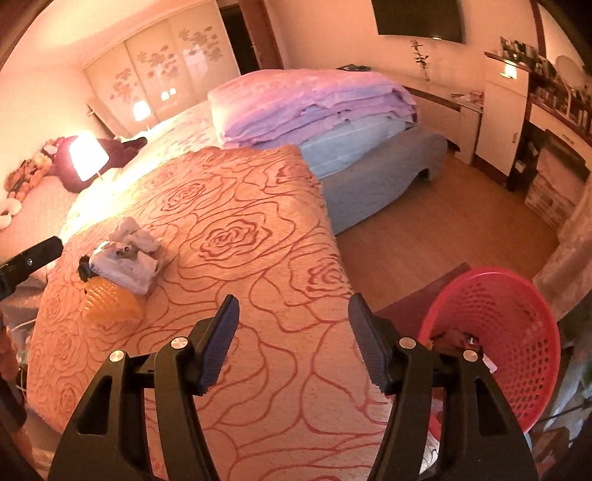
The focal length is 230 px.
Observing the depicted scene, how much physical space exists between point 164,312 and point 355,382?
0.183 m

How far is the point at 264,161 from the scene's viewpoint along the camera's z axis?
33.4cm

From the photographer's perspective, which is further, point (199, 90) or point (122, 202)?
point (199, 90)

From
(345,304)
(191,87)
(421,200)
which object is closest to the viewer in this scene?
(345,304)

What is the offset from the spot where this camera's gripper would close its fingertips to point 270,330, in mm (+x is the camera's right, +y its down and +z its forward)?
(-19, 30, 36)

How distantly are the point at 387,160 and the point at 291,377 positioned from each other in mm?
898

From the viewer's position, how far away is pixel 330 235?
0.225m

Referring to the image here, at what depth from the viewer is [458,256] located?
776mm

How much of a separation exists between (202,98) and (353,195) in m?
3.350

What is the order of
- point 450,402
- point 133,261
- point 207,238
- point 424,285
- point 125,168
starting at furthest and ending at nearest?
point 125,168 → point 424,285 → point 207,238 → point 133,261 → point 450,402

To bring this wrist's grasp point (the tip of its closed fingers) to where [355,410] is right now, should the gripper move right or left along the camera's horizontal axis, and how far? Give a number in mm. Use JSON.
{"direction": "right", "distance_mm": 38}

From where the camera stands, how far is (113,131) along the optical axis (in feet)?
7.783

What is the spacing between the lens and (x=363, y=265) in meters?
0.873

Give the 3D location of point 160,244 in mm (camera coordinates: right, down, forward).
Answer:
(-169, 1, 254)

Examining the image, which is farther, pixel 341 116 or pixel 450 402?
pixel 341 116

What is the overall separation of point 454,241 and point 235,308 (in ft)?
3.372

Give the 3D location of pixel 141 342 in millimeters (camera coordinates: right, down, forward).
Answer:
(-151, 97, 173)

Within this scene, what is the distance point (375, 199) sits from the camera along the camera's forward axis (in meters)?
0.937

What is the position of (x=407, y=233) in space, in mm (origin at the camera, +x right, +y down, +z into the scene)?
(497, -46, 913)

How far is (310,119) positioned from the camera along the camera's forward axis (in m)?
0.732

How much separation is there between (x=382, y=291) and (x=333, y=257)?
675 millimetres

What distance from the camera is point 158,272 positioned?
0.748 ft

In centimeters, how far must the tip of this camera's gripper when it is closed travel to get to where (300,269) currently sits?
6.8

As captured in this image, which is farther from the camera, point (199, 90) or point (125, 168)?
point (199, 90)

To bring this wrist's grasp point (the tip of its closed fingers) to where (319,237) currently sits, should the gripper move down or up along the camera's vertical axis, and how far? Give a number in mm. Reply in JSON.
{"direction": "up", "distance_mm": 42}

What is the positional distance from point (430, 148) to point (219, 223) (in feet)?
3.456

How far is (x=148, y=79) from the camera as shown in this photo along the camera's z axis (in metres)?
2.248
